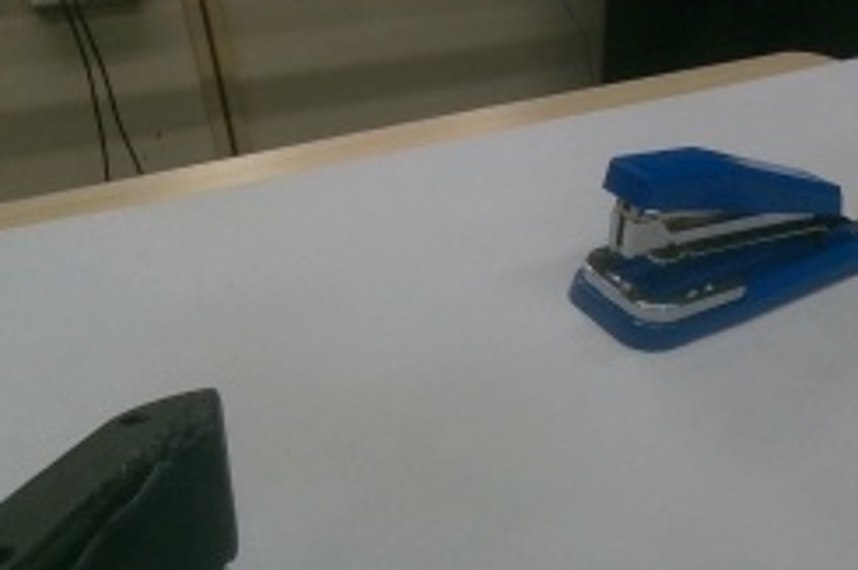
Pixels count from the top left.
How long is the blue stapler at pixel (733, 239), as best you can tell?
Approx. 109 millimetres.
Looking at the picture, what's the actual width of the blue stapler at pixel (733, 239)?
Approx. 69 millimetres.
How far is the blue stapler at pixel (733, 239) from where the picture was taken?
Approx. 299 millimetres.
